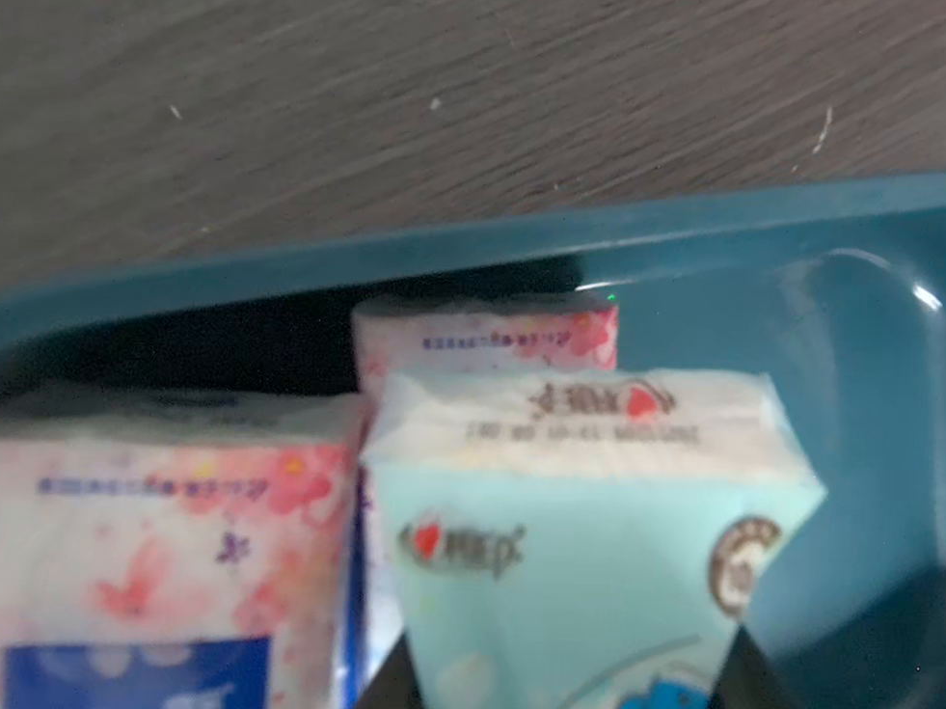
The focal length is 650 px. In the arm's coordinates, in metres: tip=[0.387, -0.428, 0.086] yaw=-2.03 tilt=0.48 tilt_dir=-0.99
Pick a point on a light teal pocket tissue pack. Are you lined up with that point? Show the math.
Light teal pocket tissue pack: pixel (590, 503)
Going straight down, the gripper lands at: (557, 654)
Gap right in the picture ≈ -0.004 m
Gap up in the picture ≈ 0.033 m
Picture right, in the arm's axes = (cos(yaw), sin(yaw)) = (cos(-2.03), sin(-2.03)) = (-0.443, -0.896)
Picture up, in the arm's axes = (-sin(yaw), cos(yaw)) = (0.896, -0.443)
Move = gap right × picture right + gap up × picture up = -0.004 × (-0.443, -0.896) + 0.033 × (0.896, -0.443) = (0.031, -0.011) m
New position = tip + move = (0.387, -0.428) + (0.031, -0.011) = (0.418, -0.439) m
Distance to move = √(0.031² + (-0.011)²) = 0.033 m
Lined up (within 0.02 m)? 0.033 ≥ 0.02, so no
